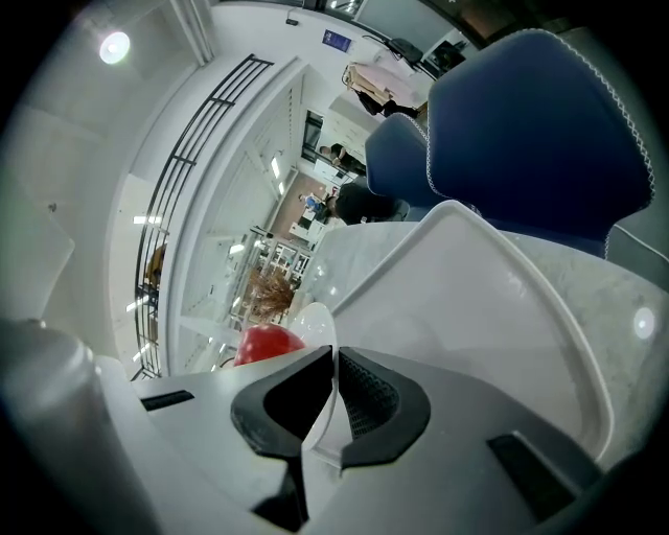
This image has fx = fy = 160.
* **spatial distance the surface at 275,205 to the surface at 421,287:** 5.39 m
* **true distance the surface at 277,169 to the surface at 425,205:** 4.60 m
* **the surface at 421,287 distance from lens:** 0.17 m
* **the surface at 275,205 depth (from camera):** 4.69 m
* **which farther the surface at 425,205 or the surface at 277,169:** The surface at 277,169
